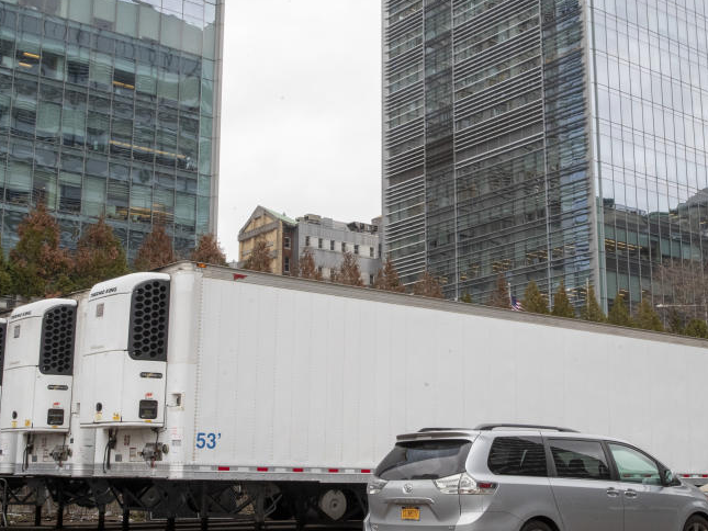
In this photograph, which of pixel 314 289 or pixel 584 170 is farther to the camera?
pixel 584 170

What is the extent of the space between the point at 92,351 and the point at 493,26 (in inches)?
2490

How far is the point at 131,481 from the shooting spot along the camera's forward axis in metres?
14.4

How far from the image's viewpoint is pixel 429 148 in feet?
253

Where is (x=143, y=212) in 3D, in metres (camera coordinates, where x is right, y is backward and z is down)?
(-11.94, -55.44, -3.01)

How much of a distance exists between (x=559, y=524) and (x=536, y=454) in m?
0.75

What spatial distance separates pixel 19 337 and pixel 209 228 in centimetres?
4122

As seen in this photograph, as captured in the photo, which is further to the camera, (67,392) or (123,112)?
(123,112)

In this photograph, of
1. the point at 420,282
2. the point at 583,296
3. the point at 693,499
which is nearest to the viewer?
the point at 693,499

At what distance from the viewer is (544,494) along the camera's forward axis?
1001cm

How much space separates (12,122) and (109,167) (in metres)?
5.66

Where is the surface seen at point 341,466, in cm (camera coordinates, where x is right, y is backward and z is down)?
(-17, -1386, 286)

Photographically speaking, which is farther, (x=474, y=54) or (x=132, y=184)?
(x=474, y=54)

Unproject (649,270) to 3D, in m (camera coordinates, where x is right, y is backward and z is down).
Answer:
(20.10, -66.97, 0.34)

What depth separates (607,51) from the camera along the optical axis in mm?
65662

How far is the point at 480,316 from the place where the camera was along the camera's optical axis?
15.9 m

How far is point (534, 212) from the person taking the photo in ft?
222

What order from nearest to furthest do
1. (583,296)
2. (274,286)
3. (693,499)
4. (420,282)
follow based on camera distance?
1. (693,499)
2. (274,286)
3. (420,282)
4. (583,296)

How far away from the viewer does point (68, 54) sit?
2132 inches

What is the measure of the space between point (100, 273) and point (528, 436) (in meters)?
26.5

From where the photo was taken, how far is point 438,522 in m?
9.69

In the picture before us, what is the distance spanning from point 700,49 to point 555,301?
38.0 m

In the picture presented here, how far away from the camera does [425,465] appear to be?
33.2ft
